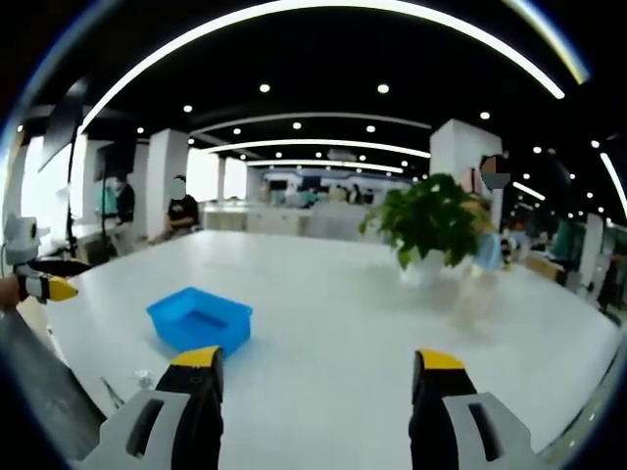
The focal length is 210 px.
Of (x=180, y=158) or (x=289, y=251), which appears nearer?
(x=289, y=251)

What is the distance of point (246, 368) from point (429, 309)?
43.5 centimetres

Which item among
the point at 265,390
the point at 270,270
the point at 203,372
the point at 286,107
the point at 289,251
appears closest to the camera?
the point at 203,372

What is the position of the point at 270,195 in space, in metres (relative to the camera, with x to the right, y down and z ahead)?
(-1.189, -1.456, 5.224)

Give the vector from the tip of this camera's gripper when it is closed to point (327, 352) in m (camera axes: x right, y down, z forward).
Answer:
(0.015, 0.106, 0.187)

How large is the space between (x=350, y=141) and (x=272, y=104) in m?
2.098

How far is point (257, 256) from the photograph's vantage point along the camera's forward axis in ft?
2.655

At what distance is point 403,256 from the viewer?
1.747 ft

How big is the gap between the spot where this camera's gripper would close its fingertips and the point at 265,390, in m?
0.173

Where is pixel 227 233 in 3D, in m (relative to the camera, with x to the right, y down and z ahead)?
(-0.554, -0.109, 1.219)

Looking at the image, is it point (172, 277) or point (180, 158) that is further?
point (180, 158)

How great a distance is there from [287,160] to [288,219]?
2851 mm

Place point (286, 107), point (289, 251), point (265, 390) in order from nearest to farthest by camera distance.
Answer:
point (265, 390) < point (289, 251) < point (286, 107)

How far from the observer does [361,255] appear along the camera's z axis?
929mm

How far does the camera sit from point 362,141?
14.427 feet

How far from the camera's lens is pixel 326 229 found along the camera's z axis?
1.769 meters

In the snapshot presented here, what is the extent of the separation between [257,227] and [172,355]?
2830mm

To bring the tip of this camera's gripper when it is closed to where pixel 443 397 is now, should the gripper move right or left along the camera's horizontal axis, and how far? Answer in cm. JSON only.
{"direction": "right", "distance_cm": 6.4}

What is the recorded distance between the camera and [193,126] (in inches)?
130.74

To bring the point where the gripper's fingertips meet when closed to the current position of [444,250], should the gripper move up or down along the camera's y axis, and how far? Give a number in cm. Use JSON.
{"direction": "up", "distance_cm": 6.4}

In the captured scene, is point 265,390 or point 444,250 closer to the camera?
point 265,390

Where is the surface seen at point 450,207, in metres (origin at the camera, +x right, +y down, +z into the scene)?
(0.330, -0.108, 0.429)

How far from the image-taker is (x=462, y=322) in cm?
38.3

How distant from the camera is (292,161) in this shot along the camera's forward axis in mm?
4882

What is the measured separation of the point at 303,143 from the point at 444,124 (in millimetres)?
3251

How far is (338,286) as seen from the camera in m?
0.580

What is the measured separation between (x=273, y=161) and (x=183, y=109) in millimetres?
2749
